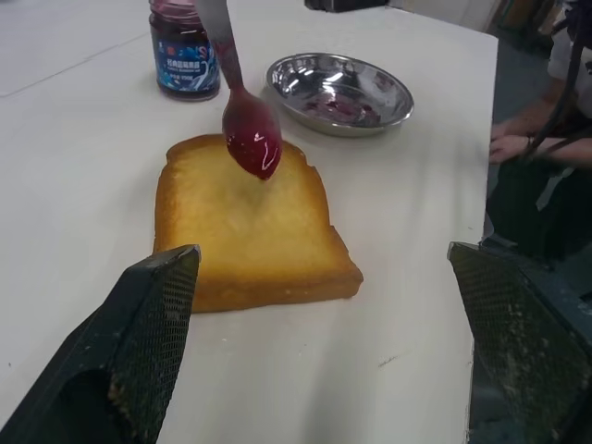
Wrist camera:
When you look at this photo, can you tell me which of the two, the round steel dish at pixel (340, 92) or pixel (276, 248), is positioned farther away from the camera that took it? The round steel dish at pixel (340, 92) is the farther one.
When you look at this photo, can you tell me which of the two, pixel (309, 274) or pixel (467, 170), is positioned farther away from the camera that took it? Pixel (467, 170) is the farther one.
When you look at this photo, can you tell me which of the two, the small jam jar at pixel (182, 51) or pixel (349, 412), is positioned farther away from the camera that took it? The small jam jar at pixel (182, 51) is the farther one.
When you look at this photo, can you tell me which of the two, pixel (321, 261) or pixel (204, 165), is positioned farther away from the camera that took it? Pixel (204, 165) is the farther one.
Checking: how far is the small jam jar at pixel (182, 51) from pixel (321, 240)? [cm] roughly 19.7 centimeters
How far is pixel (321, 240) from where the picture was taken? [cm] 20.7 centimeters, roughly.
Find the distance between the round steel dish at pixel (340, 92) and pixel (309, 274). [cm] Just about 23.6 centimeters.
